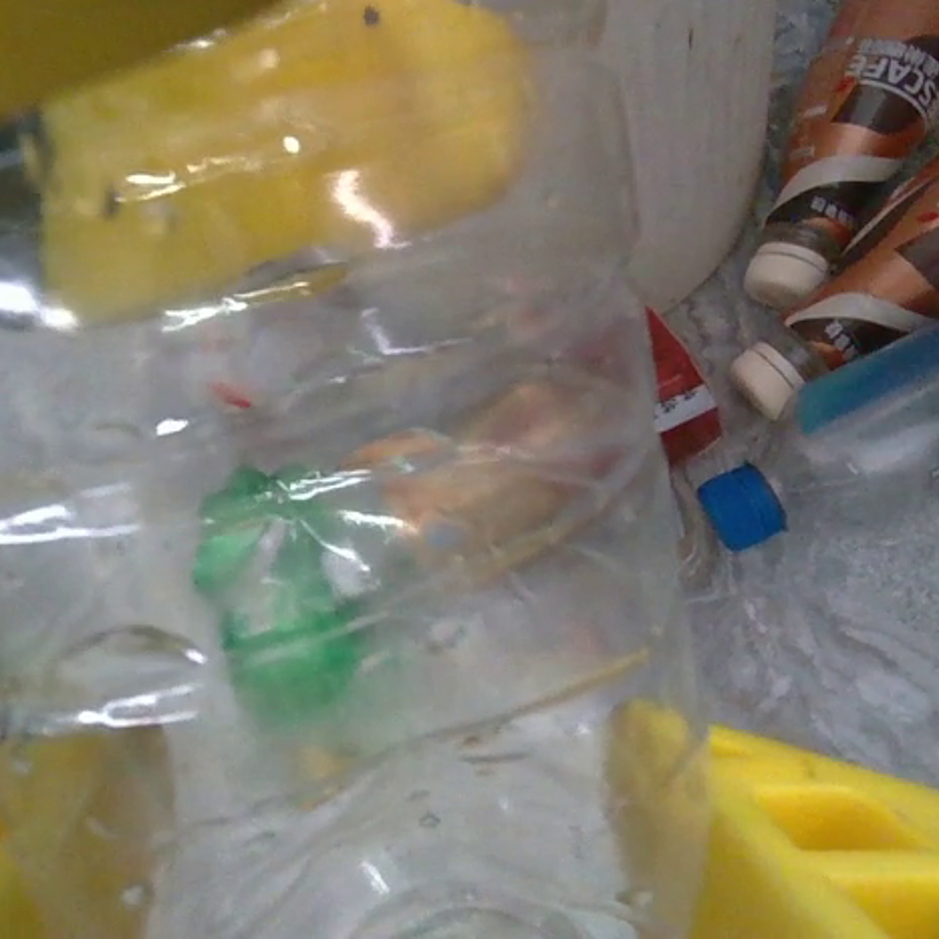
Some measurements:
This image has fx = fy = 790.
[request] If the white cap at <784, 273> were moved to the opposite side of the gripper, would it then be to the left of the gripper from the camera's view?
[reply] yes
[request] Would a line sliding down from the top of the photo reach the white cap at <784, 273> before the blue cap at <738, 500>?
[reply] yes
[request] Does the right side of the frame lie nearer to the white cap at <784, 273> than the left side does?
[reply] yes
